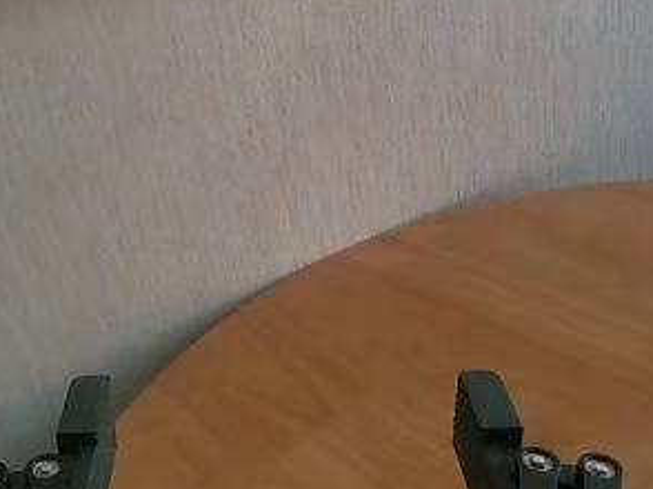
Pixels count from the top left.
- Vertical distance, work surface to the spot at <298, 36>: 5.8 inches
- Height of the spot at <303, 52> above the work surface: 5.4 inches
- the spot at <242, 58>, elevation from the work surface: 5.8 inches
